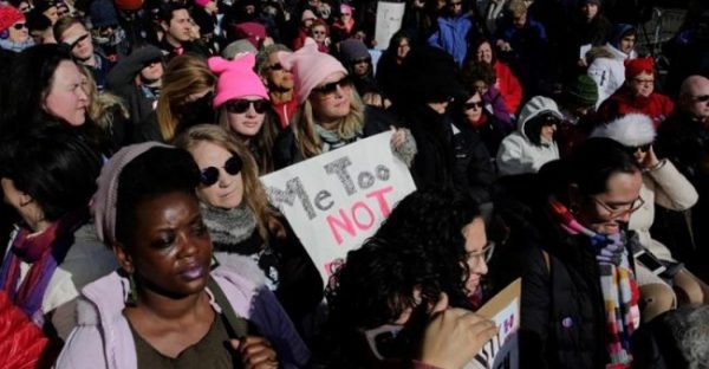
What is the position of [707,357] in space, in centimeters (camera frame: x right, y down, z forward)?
(111, 54, 249)

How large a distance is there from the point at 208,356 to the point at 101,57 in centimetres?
566

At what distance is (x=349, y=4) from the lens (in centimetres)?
1278

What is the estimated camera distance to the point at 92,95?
13.9 ft

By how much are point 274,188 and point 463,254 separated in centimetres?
98

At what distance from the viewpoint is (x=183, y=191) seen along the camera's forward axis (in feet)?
7.50

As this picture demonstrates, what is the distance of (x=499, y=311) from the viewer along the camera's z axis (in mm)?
2723

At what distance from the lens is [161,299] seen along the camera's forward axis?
228cm

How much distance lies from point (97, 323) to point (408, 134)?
215 centimetres

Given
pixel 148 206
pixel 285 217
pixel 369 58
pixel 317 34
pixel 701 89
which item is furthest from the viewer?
pixel 317 34

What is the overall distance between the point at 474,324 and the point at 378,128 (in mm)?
2304

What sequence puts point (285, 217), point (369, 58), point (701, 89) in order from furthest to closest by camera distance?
point (369, 58) → point (701, 89) → point (285, 217)

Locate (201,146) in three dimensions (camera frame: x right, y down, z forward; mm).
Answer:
(-633, -159, 3270)

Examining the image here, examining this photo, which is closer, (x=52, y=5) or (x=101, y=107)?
(x=101, y=107)

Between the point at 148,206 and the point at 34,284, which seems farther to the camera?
the point at 34,284

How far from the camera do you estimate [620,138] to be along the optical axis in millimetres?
4078

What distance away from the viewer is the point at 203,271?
7.45 feet

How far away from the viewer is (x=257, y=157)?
4.23 meters

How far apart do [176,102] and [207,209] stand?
5.59ft

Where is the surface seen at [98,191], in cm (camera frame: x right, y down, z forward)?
(-73, 2, 227)

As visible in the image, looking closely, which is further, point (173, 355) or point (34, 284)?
point (34, 284)

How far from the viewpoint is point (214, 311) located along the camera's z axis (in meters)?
2.42

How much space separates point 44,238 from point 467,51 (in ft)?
23.2
